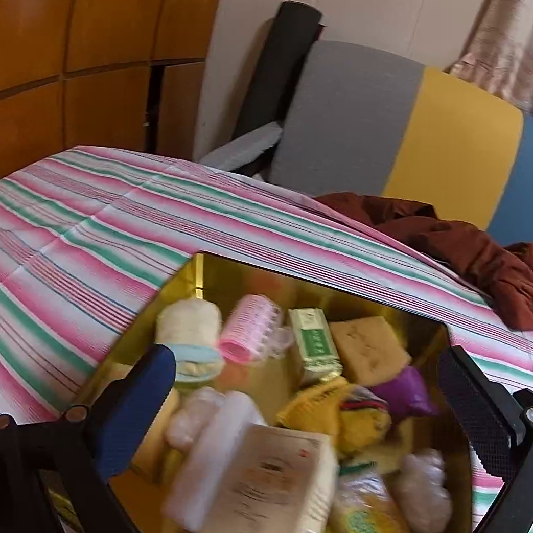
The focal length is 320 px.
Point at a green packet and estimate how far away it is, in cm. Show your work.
Location: (315, 347)
Edges: (296, 347), (333, 341)
Span in the image = √((333 - 296)² + (347 - 341)²) = 37 px
Physical span ≈ 3.4 cm
Depth = focal length · physical span / span in the image = 320 · 3.4 / 37 = 29.4 cm
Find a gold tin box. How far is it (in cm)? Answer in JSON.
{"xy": [215, 275], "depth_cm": 32.3}
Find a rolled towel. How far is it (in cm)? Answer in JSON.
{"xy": [190, 331], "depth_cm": 24.0}
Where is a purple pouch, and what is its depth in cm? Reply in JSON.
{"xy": [404, 390], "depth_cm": 24.1}
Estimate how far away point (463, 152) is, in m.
0.869
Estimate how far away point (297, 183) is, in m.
1.031
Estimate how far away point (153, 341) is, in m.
0.244
